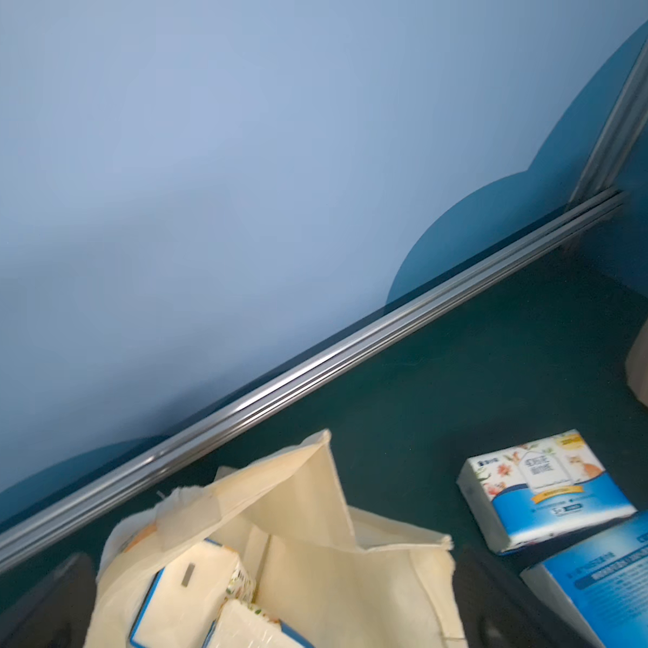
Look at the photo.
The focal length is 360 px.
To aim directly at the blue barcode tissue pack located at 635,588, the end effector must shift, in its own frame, down.
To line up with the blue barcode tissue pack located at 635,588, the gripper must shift right.
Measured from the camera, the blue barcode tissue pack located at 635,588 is 32.6 cm away.
